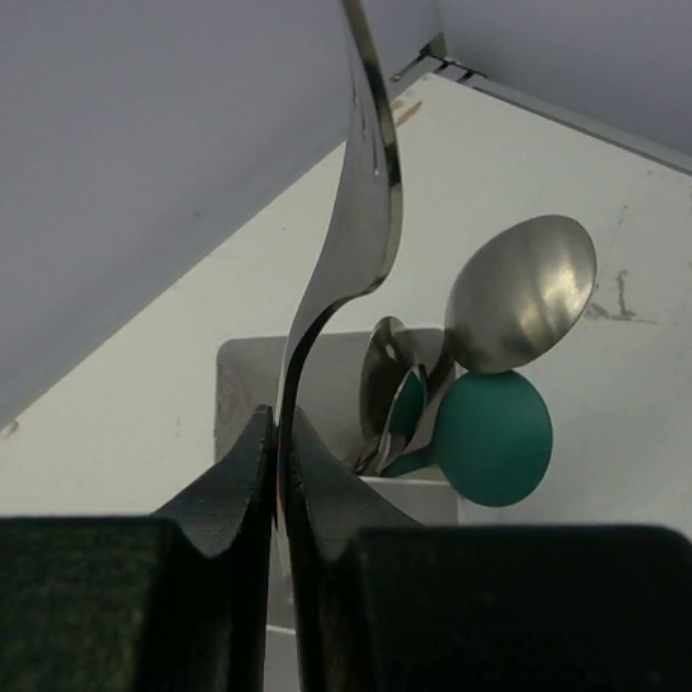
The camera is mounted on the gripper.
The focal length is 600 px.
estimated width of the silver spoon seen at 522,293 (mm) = 52
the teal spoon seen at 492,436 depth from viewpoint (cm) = 17
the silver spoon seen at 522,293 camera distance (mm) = 167
